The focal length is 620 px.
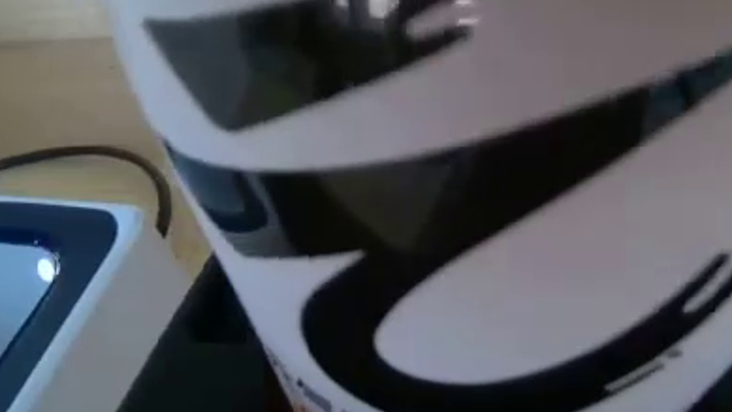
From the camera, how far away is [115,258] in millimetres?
149

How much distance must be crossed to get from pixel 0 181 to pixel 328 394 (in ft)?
1.003

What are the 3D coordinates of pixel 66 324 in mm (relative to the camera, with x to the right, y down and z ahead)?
(-63, 25, 137)

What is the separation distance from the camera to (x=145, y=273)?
15.8 centimetres

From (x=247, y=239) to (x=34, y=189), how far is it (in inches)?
11.17

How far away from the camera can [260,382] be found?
0.256 ft

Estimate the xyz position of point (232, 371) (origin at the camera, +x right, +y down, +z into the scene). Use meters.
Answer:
(-0.017, 0.021, 0.080)

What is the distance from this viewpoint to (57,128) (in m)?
0.343

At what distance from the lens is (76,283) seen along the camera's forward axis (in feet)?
0.473

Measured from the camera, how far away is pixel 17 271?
5.90 inches

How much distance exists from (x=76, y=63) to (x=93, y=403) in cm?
30.7

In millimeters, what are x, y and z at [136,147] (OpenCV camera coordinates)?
(-114, -29, 315)

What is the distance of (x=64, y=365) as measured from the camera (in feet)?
0.437

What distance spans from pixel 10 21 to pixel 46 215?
315 mm

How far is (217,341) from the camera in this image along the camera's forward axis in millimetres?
85

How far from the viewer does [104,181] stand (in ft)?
0.971
